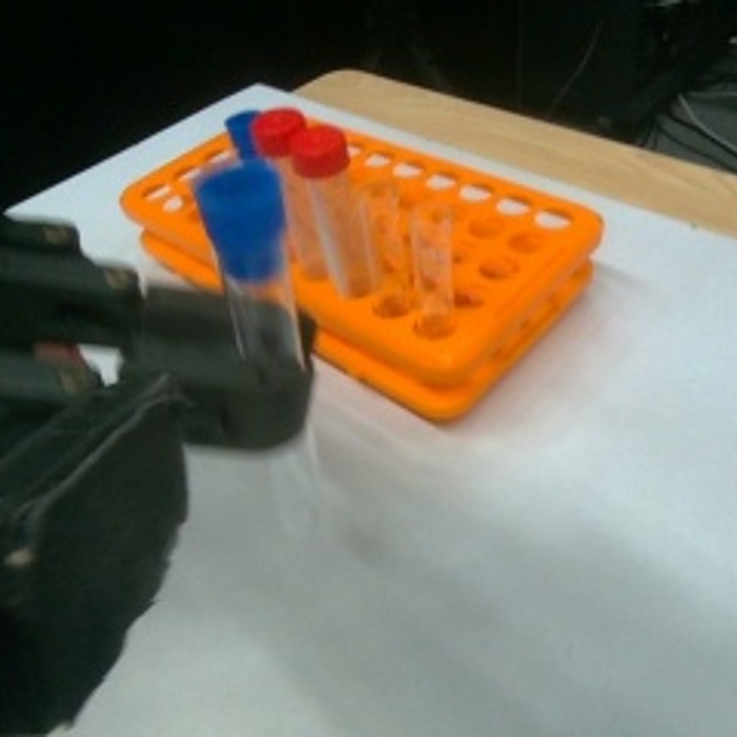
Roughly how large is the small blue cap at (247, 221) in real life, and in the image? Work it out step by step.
True span ≈ 2.1 cm
Edge pixels: (229, 165), (266, 276)
Apparent span = √((266 − 229)² + (276 − 165)²) = 117 px
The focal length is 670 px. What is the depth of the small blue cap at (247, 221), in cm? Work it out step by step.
Distance = focal length × true span ÷ apparent span = 670 × 2.1 ÷ 117 = 12.0 cm
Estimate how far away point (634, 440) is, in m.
0.278
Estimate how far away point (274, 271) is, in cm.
12.7
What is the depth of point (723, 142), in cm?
161.9
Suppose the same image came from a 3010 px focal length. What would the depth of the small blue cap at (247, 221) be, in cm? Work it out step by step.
Distance = focal length × true span ÷ apparent span = 3010 × 2.1 ÷ 117 = 54.0 cm
